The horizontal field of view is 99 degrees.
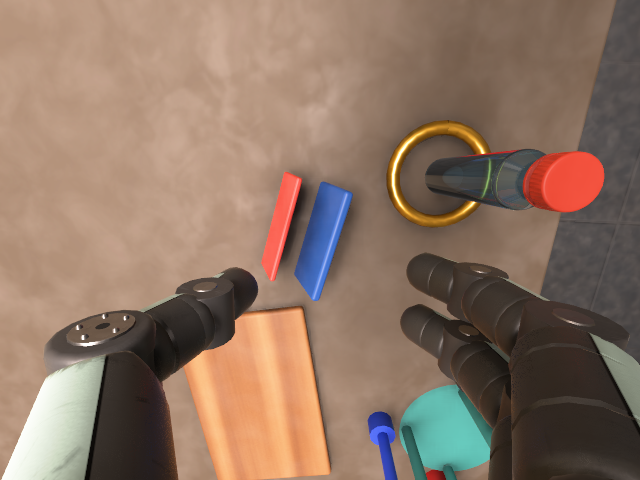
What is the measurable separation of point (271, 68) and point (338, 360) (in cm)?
28.8

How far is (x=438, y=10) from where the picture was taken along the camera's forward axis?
8.40 inches

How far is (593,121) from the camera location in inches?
38.52

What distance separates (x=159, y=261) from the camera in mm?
273

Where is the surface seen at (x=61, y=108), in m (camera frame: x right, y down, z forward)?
(-0.228, -0.116, 0.240)

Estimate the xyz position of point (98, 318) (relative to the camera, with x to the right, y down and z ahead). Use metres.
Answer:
(-0.071, 0.025, 0.088)

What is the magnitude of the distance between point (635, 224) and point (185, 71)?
1584 millimetres

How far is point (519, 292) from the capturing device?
0.314 ft

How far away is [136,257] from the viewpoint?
10.73 inches

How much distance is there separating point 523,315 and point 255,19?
0.27m

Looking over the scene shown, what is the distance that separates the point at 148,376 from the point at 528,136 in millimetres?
304

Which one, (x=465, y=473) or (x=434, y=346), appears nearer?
(x=434, y=346)

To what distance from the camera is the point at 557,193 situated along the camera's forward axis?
4.26 inches

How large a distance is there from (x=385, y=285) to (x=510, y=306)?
0.593ft

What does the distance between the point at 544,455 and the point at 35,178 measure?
38.2 cm

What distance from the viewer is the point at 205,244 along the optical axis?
26.7cm

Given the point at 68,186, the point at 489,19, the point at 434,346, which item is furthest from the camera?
the point at 68,186

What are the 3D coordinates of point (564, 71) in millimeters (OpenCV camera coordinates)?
(198, -137, 221)

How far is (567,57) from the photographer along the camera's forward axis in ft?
0.72

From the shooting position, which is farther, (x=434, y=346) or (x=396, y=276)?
(x=396, y=276)

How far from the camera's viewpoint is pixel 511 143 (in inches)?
9.27

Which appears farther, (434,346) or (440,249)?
(440,249)

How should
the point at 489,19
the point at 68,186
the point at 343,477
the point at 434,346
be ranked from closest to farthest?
the point at 434,346 → the point at 489,19 → the point at 68,186 → the point at 343,477
